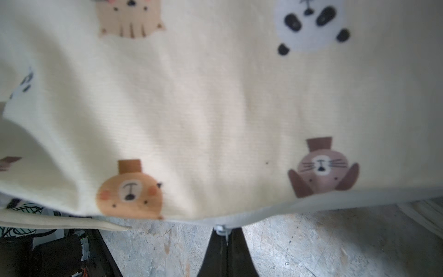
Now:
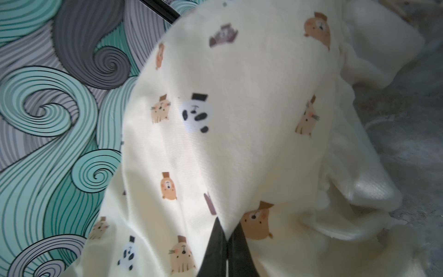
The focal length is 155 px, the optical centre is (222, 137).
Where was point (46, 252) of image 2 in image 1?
out of view
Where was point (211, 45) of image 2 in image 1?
out of view
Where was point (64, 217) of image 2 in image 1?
out of view
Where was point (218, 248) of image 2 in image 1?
on the gripper
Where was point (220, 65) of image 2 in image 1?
out of view
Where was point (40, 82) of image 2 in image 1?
out of view
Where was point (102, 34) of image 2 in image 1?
out of view
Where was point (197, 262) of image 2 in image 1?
moved
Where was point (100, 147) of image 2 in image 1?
out of view
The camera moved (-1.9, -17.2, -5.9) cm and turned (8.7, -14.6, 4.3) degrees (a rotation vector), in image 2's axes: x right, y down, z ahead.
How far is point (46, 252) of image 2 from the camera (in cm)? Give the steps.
Same point in image 1: out of view, so can't triangulate
Estimated depth ~ 44.4 cm
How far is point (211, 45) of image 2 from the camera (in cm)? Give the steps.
Same point in image 1: out of view, so can't triangulate
Estimated depth ~ 10.5 cm
